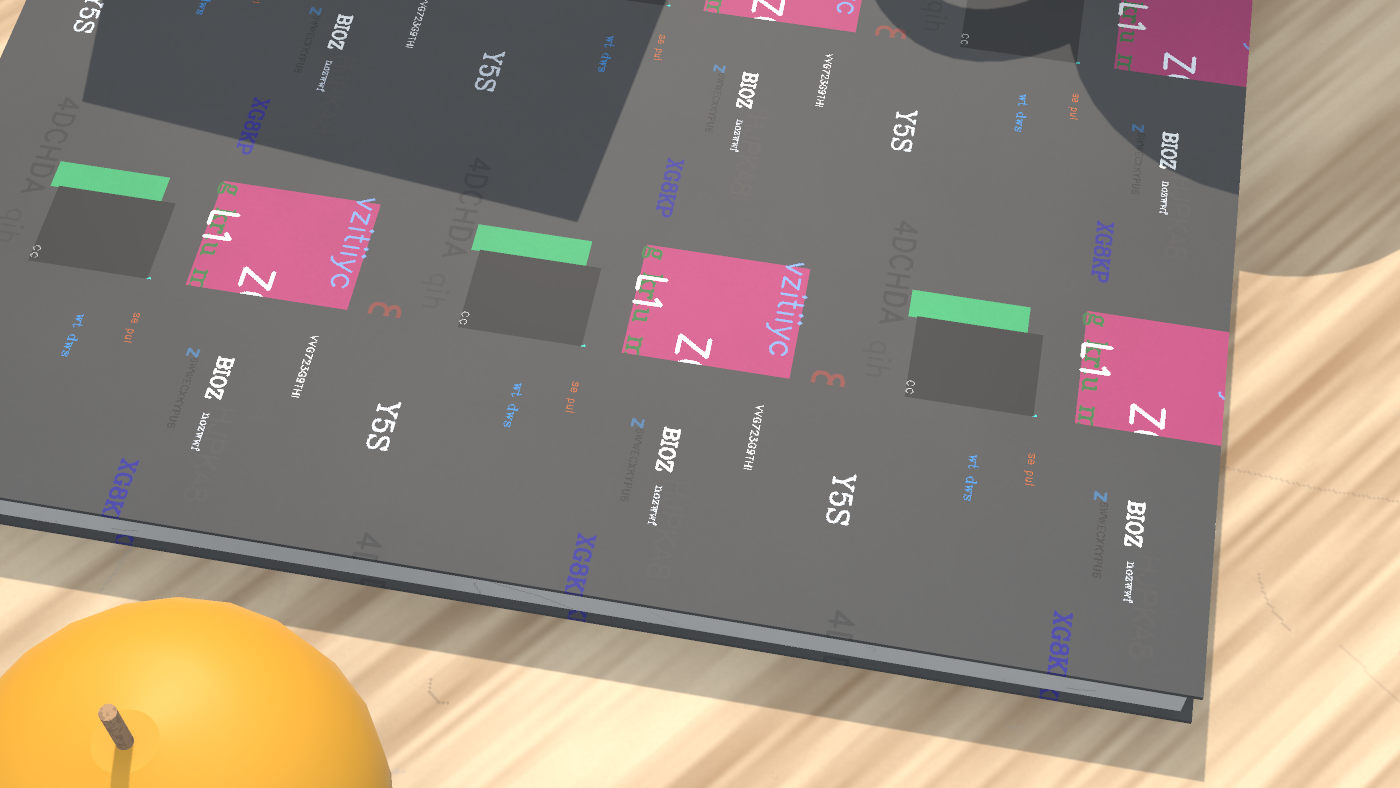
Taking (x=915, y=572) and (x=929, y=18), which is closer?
(x=915, y=572)

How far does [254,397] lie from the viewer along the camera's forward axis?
1.264 ft

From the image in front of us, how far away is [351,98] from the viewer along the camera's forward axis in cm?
42.0

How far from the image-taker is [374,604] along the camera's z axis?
37.7 cm

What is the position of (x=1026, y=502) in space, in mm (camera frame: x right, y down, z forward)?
(56, 19, 374)

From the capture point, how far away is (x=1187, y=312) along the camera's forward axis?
39.4 centimetres

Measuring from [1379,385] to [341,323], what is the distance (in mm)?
189

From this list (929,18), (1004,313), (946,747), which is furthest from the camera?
(929,18)

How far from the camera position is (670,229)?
15.90 inches

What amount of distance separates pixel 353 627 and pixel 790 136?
12.4 centimetres

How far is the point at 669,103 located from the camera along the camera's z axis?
1.375ft

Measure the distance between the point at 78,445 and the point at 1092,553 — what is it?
6.90 inches

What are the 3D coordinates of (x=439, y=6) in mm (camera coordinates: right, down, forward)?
(-51, -76, 432)

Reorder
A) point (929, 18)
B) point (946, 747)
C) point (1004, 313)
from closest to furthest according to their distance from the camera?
point (946, 747), point (1004, 313), point (929, 18)

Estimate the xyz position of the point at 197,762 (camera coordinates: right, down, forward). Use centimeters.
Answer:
(-6.9, 5.0, 29.9)

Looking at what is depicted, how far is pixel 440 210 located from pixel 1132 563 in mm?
141

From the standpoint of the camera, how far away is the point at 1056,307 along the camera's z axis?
395 millimetres

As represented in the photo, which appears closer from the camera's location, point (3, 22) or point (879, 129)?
point (879, 129)

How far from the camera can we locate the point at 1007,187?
409 mm

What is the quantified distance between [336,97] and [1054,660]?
0.174 m

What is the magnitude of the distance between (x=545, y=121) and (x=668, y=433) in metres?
0.073

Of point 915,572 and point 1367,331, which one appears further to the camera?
point 1367,331

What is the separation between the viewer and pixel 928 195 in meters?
0.408
